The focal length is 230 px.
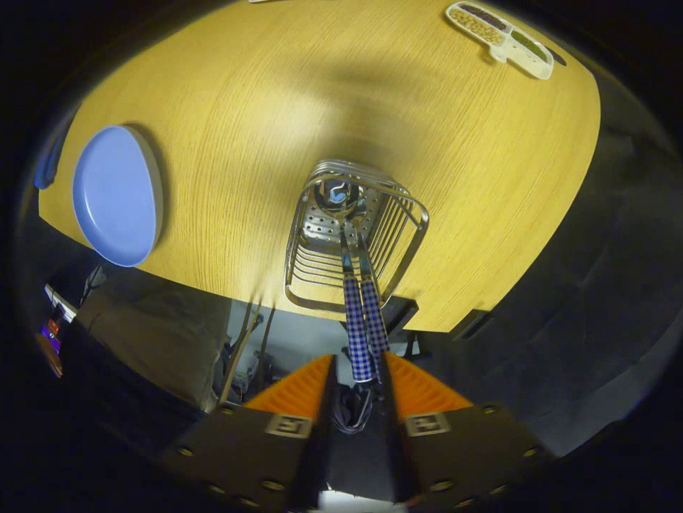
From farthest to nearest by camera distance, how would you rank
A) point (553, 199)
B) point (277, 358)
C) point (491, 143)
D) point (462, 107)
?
point (277, 358) → point (553, 199) → point (491, 143) → point (462, 107)

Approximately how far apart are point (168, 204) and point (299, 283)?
200 mm

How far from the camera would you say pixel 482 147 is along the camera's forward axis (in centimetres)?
18.9

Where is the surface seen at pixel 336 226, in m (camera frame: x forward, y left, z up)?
(0.237, 0.006, 0.036)

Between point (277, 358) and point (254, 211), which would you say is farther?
point (277, 358)

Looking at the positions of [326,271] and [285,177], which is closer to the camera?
[285,177]

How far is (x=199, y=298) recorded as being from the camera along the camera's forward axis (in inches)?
17.69

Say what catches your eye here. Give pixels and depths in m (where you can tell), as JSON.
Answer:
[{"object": "shiny spoon bowl", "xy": [336, 194], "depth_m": 0.211}, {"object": "wire cutlery holder", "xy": [320, 228]}, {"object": "wooden table", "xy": [242, 106], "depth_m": 0.155}, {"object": "blue plate", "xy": [114, 194]}, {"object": "white divided tray", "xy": [501, 32]}]

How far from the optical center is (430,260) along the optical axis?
0.922 ft

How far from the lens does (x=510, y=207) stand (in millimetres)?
235

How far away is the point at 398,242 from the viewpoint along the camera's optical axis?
0.850 ft

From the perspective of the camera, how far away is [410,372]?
0.342ft

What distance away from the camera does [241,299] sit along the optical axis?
30.6 cm

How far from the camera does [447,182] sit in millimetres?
216

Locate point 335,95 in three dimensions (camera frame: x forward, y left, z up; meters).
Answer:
(0.157, 0.009, 0.162)

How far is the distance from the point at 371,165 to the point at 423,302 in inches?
9.43

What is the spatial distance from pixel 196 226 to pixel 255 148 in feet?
0.399

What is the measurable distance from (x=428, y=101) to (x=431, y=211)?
0.452 ft
